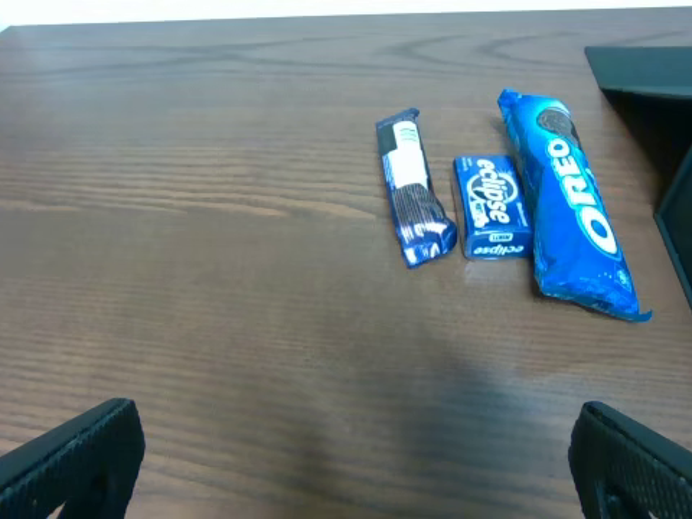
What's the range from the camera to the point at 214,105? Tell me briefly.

About 17.1 inches.

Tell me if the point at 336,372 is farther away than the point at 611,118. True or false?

false

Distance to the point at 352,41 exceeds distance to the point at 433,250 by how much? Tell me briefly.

Roughly 8.9 inches farther from the camera.

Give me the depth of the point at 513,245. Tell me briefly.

Its depth is about 10.8 inches.

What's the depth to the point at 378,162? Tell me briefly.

It's roughly 14.1 inches from the lens.

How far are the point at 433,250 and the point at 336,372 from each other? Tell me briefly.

Roughly 3.6 inches.

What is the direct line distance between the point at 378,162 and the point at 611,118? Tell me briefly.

My estimate is 7.7 inches.

